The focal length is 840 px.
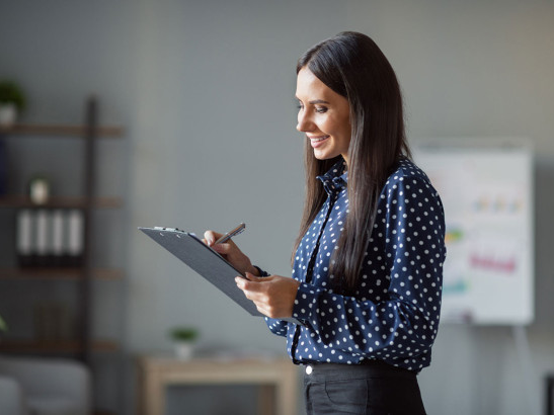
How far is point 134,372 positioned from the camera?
4841 millimetres

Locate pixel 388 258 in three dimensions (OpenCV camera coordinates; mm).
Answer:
(187, 86, 1408)

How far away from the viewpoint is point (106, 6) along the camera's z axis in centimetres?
491

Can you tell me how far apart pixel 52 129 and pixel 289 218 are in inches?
56.9

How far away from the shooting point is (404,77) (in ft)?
16.6

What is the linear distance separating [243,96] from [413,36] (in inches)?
43.3

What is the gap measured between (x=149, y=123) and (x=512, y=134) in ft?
7.18

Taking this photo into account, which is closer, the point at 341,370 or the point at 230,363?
the point at 341,370

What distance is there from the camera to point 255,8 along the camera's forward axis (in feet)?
16.4

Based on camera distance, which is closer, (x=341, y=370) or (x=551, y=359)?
(x=341, y=370)

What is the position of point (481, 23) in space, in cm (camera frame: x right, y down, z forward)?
(125, -112, 512)

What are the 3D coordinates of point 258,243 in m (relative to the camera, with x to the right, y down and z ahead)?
(-0.11, 0.21, 4.98)

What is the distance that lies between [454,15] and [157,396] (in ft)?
9.32

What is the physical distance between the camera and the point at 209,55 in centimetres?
498

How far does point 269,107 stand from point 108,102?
94cm

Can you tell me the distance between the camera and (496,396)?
5030 millimetres

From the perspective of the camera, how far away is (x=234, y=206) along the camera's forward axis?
4.97 m

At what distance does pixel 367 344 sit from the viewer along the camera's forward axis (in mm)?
1357

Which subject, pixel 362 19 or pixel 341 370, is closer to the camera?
pixel 341 370

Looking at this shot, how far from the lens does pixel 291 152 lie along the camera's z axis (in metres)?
5.00

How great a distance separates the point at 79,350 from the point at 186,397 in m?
0.70
